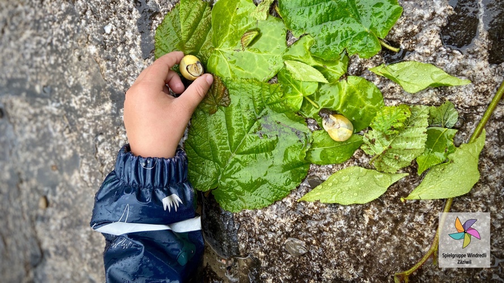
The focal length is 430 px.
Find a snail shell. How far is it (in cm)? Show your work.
Position in the image: (338, 127)
Edge pixels: (323, 118), (351, 136)
Apparent size = sqrt((351 - 323)^2 + (136 - 118)^2) = 33 px
Actual size ≈ 2.5 cm
Depth = focal length * actual size / apparent size = 430 * 2.5 / 33 = 32.6 cm
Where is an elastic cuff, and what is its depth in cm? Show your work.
Position in the image: (151, 169)
Edge pixels: (115, 167), (187, 171)
Apparent size = sqrt((187 - 115)^2 + (171 - 167)^2) = 72 px
Actual size ≈ 5.6 cm
Depth = focal length * actual size / apparent size = 430 * 5.6 / 72 = 33.4 cm
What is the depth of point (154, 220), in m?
0.33
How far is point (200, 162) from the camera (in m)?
0.35
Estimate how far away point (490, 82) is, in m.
0.32
